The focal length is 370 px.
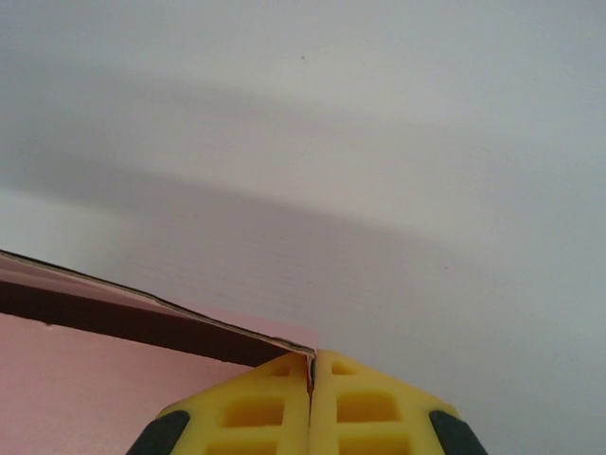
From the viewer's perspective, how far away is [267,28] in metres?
0.319

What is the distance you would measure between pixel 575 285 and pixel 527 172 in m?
0.082

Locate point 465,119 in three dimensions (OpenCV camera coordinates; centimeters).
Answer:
(12.1, -8.0, 27.6)

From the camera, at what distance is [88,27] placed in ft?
1.029

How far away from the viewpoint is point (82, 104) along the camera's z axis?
0.898 feet

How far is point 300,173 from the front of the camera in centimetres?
25.0

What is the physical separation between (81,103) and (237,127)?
120mm

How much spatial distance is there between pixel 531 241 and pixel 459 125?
0.098 m

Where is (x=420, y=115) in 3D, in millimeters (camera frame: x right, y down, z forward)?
(88, -84, 277)

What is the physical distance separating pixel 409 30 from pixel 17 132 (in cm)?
32.0

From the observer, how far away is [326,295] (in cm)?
21.3

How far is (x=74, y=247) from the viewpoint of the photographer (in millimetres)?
221

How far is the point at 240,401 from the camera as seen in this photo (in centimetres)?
7.0

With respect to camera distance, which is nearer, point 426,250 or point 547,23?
point 426,250

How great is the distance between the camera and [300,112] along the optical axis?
0.276 meters

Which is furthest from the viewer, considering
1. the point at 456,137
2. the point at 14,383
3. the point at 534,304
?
the point at 456,137

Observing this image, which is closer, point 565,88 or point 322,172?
point 322,172
